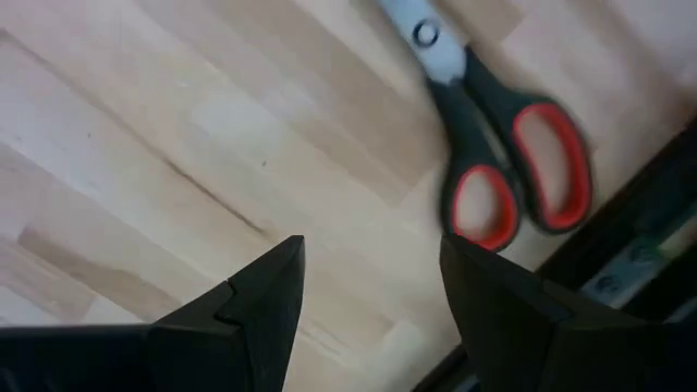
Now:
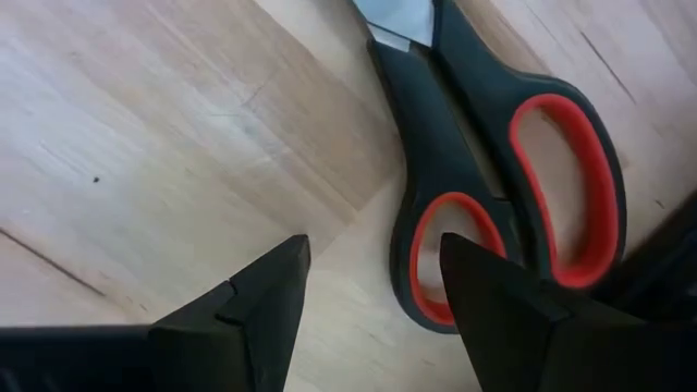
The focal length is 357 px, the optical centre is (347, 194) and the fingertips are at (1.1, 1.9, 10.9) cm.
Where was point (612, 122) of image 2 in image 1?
[585, 115]
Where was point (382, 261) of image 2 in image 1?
[434, 213]
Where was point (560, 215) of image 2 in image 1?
[551, 180]
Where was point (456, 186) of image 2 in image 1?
[481, 162]
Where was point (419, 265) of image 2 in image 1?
[459, 216]
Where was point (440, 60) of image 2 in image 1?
[469, 85]
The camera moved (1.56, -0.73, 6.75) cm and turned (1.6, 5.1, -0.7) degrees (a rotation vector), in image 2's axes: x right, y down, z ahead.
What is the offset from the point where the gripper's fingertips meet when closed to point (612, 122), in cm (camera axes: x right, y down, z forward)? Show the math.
Match in image 1: (585, 115)
Lens distortion: small
Without the rotation = (585, 115) rotated by (-1.6, -5.1, 0.7) degrees = (541, 132)
Parallax in x = 541 - 612 = -71 px
Pixels from centre = 541 - 347 = 194 px
Depth = (focal length * move right - pixels from centre * move ahead) / parallax = (357 * 1.56 - 194 * 6.75) / (-71) = (556.92 - 1309.5) / (-71) = -752.58 / (-71) = 10.6 cm
Right of the camera = (x - centre x) * depth / focal length = (612 - 347) * 10.6 / 357 = 7.9 cm
Down from the camera = (y - centre y) * depth / focal length = (122 - 194) * 10.6 / 357 = -2.1 cm
Offset = (right, down, depth) - fingertips = (7.9, -2.1, 10.6) - (1.1, 1.9, 10.9) = (6.8, -4.0, -0.3) cm
Between the fingers? no
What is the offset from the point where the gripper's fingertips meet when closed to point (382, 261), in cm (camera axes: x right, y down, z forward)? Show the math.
Match in image 1: (434, 213)
Lens distortion: small
Without the rotation = (434, 213) rotated by (-1.6, -5.1, 0.7) degrees = (401, 223)
Parallax in y = 223 - 261 = -38 px
Pixels from centre = 223 - 194 = 29 px
Depth = (focal length * move down - pixels from centre * move ahead) / parallax = (357 * (-0.73) - 29 * 6.75) / (-38) = (-260.61 - 195.75) / (-38) = -456.36 / (-38) = 12.0 cm
Right of the camera = (x - centre x) * depth / focal length = (382 - 347) * 12.0 / 357 = 1.2 cm
Down from the camera = (y - centre y) * depth / focal length = (261 - 194) * 12.0 / 357 = 2.3 cm
Offset = (right, down, depth) - fingertips = (1.2, 2.3, 12.0) - (1.1, 1.9, 10.9) = (0.1, 0.4, 1.1) cm
Between the fingers? maybe
